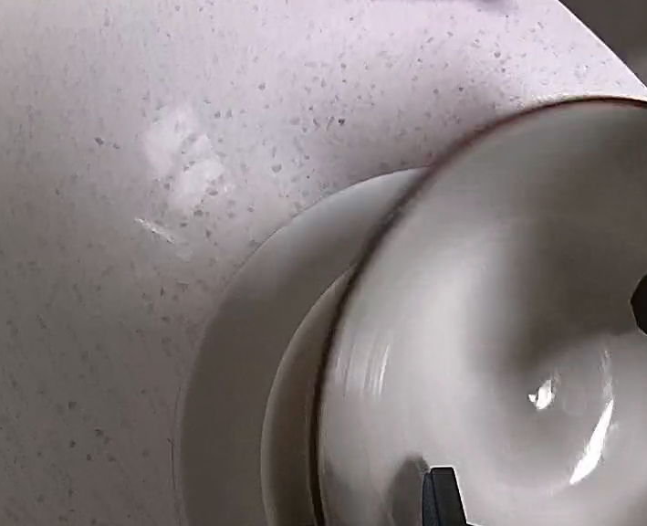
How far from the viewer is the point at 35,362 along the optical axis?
16.3 cm

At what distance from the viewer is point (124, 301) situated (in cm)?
17.3

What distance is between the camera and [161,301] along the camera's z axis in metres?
0.173

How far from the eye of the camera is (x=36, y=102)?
217 mm

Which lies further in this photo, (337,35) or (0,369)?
(337,35)

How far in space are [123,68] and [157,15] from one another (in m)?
0.039

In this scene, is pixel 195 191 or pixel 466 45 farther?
pixel 466 45

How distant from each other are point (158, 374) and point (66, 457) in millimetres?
38

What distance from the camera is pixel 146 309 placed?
0.172 meters

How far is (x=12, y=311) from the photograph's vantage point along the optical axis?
0.171 m

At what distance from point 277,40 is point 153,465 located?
173 millimetres

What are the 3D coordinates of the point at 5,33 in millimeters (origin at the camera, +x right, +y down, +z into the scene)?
(-169, -126, 247)

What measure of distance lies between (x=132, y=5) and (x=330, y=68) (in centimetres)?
11.2

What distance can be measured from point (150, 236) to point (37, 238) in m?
0.044

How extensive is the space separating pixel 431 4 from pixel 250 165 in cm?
12.6

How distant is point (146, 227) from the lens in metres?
0.184

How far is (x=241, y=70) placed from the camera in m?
0.219

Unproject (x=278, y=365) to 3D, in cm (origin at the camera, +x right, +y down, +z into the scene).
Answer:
(-0.9, 2.0, 11.1)

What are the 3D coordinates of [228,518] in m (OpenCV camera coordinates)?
(-0.019, 0.048, 0.100)

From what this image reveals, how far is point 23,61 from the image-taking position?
0.232 m
